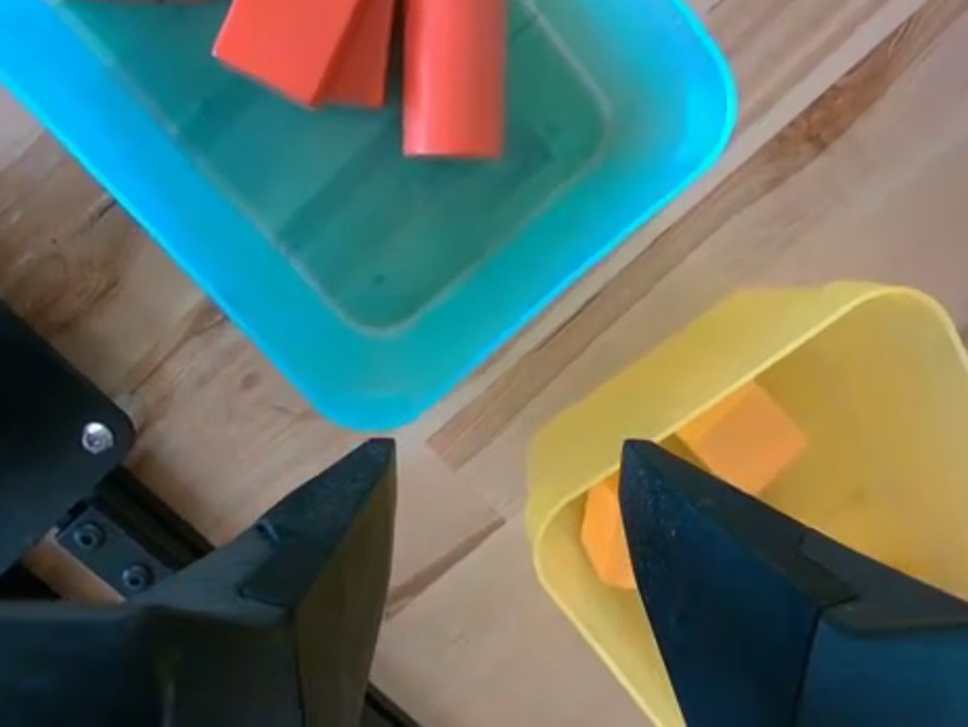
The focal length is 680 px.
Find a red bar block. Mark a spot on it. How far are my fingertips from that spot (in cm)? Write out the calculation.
Where the fingertips would meet: pixel (519, 474), depth ≈ 11.0 cm
Red bar block: pixel (441, 130), depth ≈ 19.1 cm
Ahead = object depth - fingertip depth = 19.1 - 11.0 = 8.1 cm
Right of the fingertips ≈ -1.5 cm
Down from the fingertips ≈ -8.2 cm
Total distance = sqrt(ahead^2 + right^2 + down^2) = sqrt(8.1^2 + (-1.5)^2 + (-8.2)^2) = 11.6 cm
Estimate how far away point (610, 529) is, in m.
0.22
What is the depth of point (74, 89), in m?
0.18
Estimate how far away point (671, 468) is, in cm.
9.3
